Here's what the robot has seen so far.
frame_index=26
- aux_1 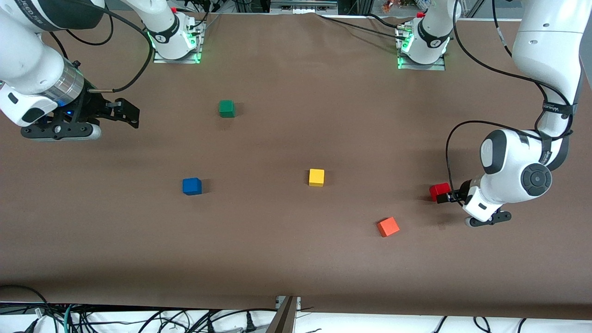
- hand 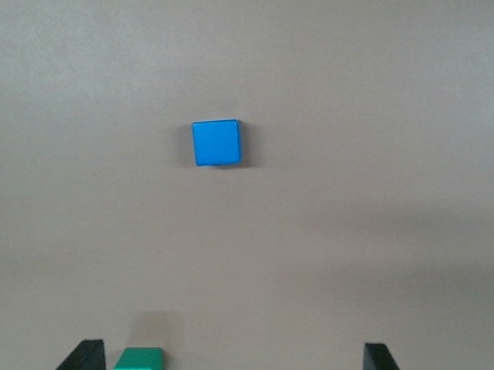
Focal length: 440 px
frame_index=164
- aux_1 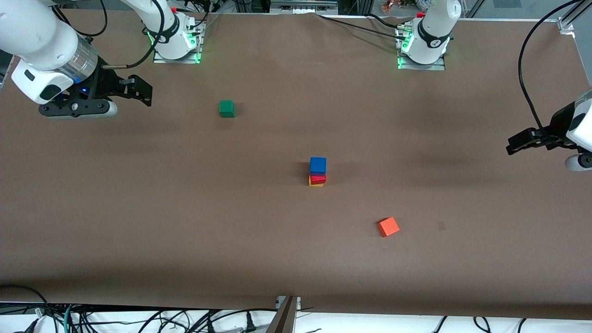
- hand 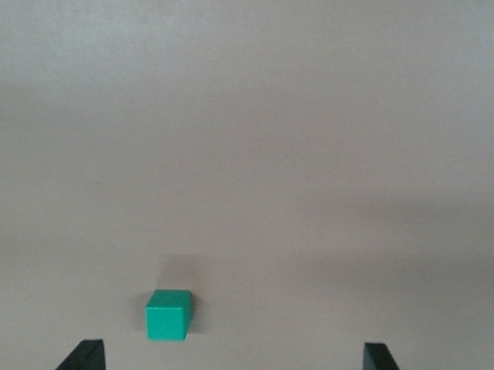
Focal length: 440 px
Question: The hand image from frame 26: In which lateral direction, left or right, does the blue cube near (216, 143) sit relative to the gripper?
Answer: left

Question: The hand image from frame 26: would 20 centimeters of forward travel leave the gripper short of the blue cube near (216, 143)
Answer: yes

